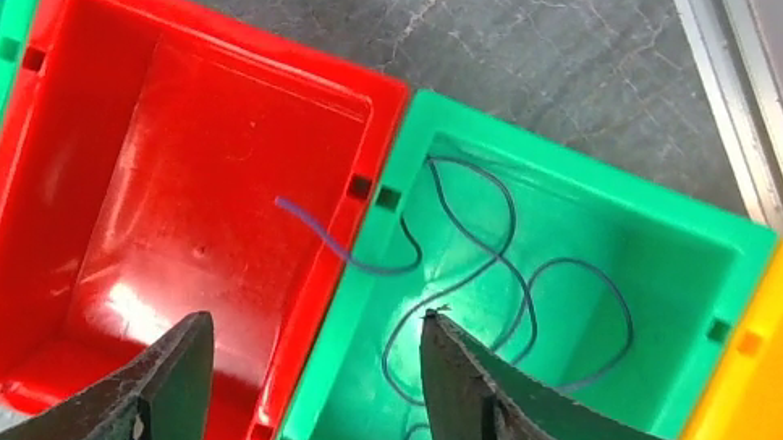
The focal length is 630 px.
how far sideways is the green bin @ [685, 259] from the tool tip
Answer:
right 5.1 inches
How much approach distance remains between the fingertips and the yellow bin @ [774, 395]?
Answer:
1.6 inches
Does the ray from the fingers go within 2 inches of the red bin @ [162, 122]? True or false?
Answer:
false
Need the left-right offset of the yellow bin @ [774, 395] wrt the fingertips.
Answer:
right 7.8 inches
How far must you still advance to be level with the green bin @ [685, 259]?
Answer:
2.2 inches
